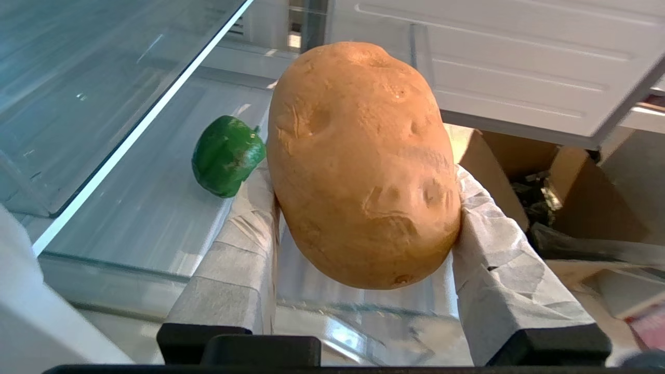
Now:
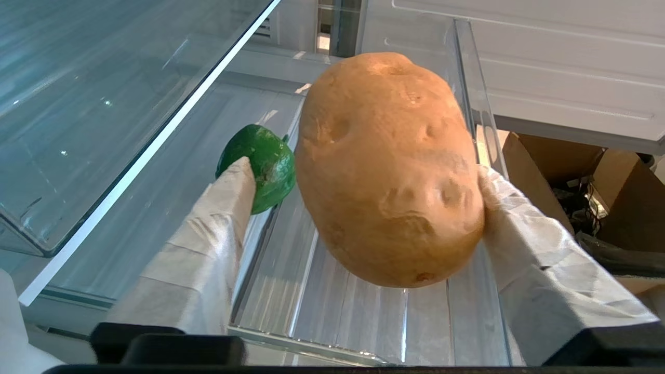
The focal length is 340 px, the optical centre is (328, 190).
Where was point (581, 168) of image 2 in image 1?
[538, 163]
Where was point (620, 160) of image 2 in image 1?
[572, 157]
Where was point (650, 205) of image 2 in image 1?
[596, 197]
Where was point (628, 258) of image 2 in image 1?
[577, 246]
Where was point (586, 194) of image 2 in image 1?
[542, 188]
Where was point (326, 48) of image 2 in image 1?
[297, 46]
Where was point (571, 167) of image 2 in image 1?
[530, 162]
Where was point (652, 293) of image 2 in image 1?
[599, 276]
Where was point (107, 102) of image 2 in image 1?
[91, 91]
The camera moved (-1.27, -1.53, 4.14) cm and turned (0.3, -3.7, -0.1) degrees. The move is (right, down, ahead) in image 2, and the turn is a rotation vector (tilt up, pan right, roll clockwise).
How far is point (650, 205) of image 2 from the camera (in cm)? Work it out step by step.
Same point in image 1: (596, 197)
Lens distortion: too large to triangulate
Depth ≈ 103.0 cm
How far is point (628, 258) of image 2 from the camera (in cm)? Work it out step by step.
Same point in image 1: (577, 246)
Lens distortion: too large to triangulate
Depth ≈ 101.0 cm
